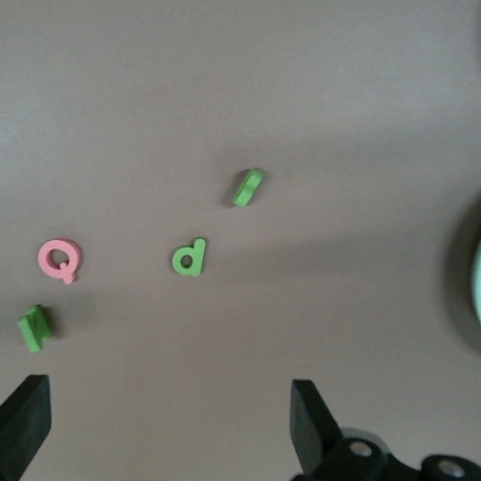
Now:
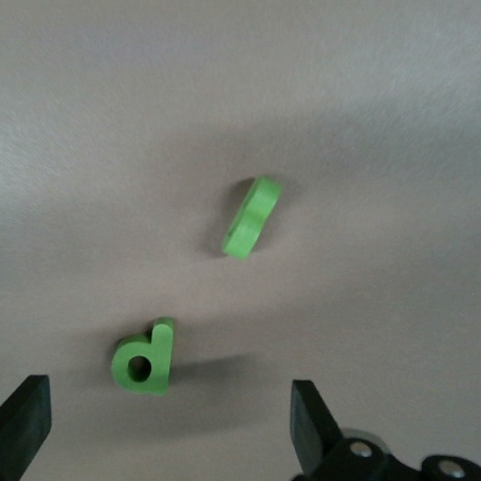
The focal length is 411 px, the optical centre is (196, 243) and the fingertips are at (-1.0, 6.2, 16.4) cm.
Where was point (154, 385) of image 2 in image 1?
[194, 270]
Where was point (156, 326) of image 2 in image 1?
[197, 240]
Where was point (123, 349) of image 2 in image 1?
[178, 251]
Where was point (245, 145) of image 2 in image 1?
[246, 152]
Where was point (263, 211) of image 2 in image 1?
[253, 185]
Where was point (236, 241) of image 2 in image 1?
[240, 198]
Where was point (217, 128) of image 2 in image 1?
[231, 142]
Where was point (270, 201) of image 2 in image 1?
[257, 180]
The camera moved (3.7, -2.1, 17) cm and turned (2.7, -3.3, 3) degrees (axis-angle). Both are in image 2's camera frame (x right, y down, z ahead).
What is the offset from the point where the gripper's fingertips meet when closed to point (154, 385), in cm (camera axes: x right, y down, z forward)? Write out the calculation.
In image 1: (194, 270)
Lens distortion: small
Corrected for the turn = (194, 270) rotated by (-2.7, 3.3, -3) degrees = (220, 289)
Parallax in y = 289 − 385 = -96 px
Pixels from centre = 289 − 243 = 46 px
Depth = (focal length × move down − pixels from centre × move ahead) / parallax = (411 × (-2.1) − 46 × 17) / (-96) = (-863.1 − 782) / (-96) = -1645.1 / (-96) = 17.1 cm
Right of the camera = (x − centre x) × depth / focal length = (154 − 196) × 17.1 / 411 = -1.7 cm
Down from the camera = (y − centre y) × depth / focal length = (385 − 243) × 17.1 / 411 = 5.9 cm
From the fingertips = (right, down, depth) − fingertips = (-1.7, 5.9, 17.1) − (-1.0, 6.2, 16.4) = (-0.7, -0.3, 0.7) cm
Is that point where the fingertips would close? maybe
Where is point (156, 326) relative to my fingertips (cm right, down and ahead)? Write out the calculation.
In image 1: (197, 240)
Lens distortion: small
Corrected for the turn = (197, 240) rotated by (-2.7, 3.3, -3) degrees = (221, 259)
Parallax in y = 259 − 326 = -67 px
Pixels from centre = 259 − 243 = 16 px
Depth = (focal length × move down − pixels from centre × move ahead) / parallax = (411 × (-2.1) − 16 × 17) / (-67) = (-863.1 − 272) / (-67) = -1135.1 / (-67) = 16.9 cm
Right of the camera = (x − centre x) × depth / focal length = (156 − 196) × 16.9 / 411 = -1.6 cm
Down from the camera = (y − centre y) × depth / focal length = (326 − 243) × 16.9 / 411 = 3.4 cm
From the fingertips = (right, down, depth) − fingertips = (-1.6, 3.4, 16.9) − (-1.0, 6.2, 16.4) = (-0.6, -2.8, 0.5) cm
Is that point where the fingertips would close? no
